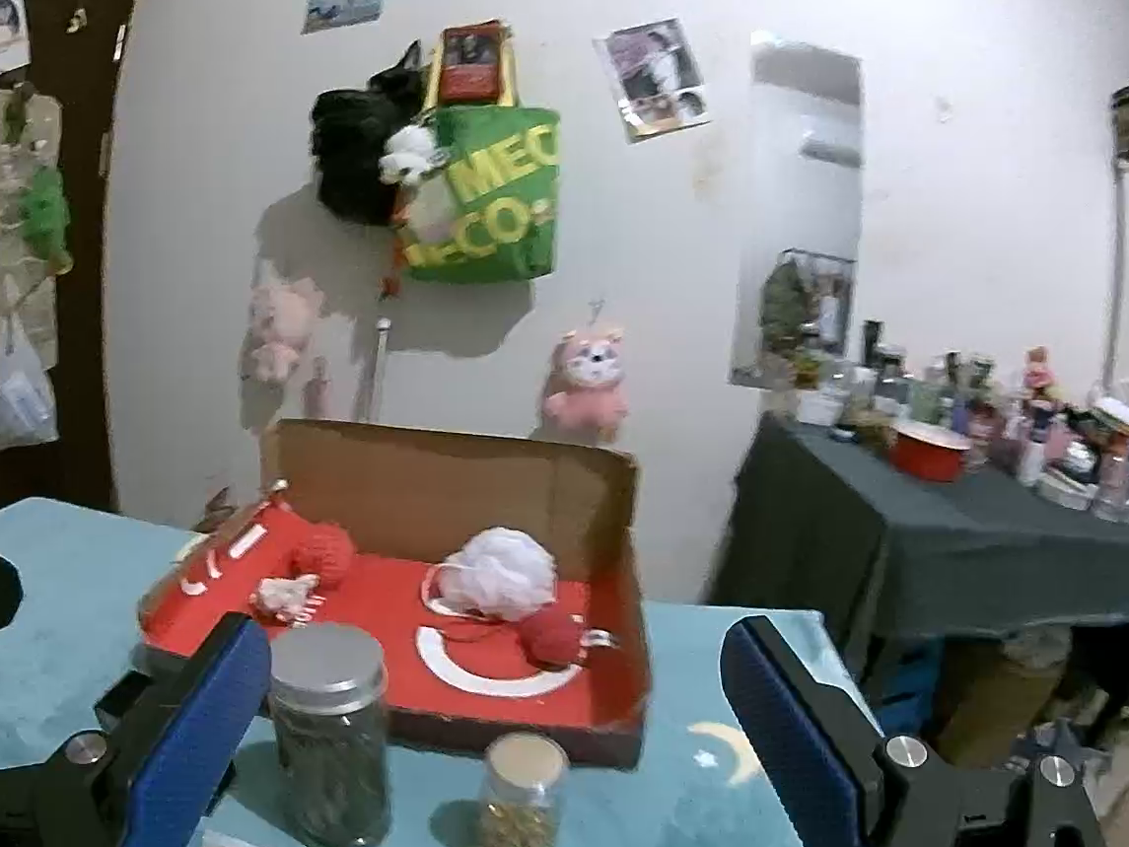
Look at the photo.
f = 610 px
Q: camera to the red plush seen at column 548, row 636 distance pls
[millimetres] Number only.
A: 452
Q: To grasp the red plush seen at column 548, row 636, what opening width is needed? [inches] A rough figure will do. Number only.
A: 2
